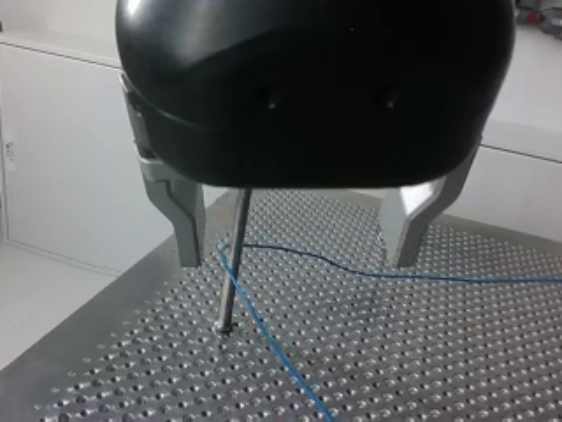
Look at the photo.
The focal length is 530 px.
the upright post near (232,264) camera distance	0.48 m
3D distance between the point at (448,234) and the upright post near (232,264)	0.45 m
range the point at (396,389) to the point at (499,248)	0.41 m
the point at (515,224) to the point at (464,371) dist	0.89 m
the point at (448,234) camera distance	0.81 m
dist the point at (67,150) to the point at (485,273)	1.30 m
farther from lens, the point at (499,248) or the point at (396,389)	the point at (499,248)
